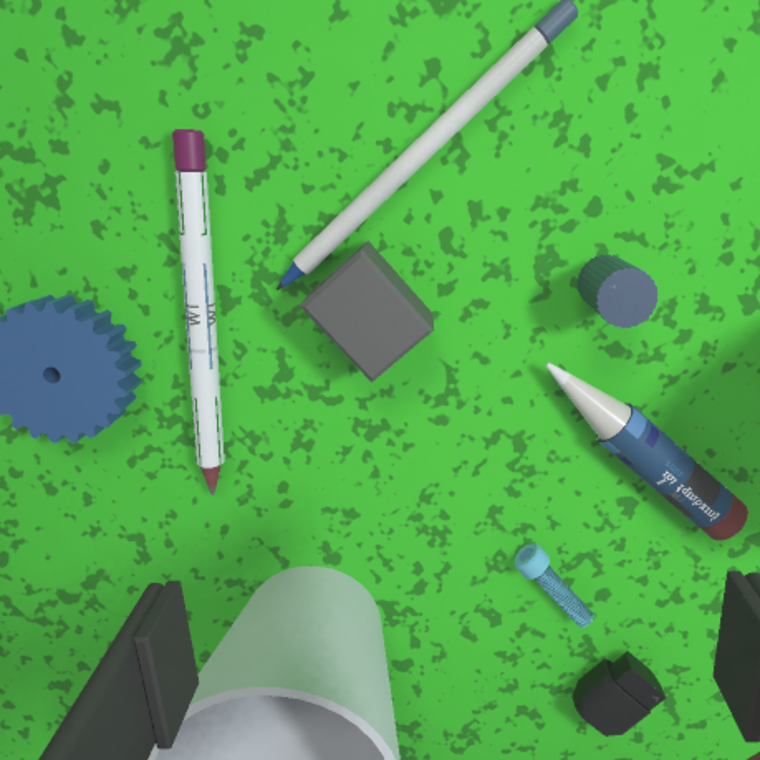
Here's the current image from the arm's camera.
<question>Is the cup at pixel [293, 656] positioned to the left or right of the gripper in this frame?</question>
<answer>left</answer>
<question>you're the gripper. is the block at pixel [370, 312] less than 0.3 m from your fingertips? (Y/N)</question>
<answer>Y</answer>
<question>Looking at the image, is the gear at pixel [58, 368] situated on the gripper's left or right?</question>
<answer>left</answer>
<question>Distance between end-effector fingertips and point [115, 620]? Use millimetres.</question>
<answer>221</answer>
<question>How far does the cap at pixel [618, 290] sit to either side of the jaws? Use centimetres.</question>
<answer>right by 5.3</answer>
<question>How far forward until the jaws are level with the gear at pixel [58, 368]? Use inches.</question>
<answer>5.0</answer>
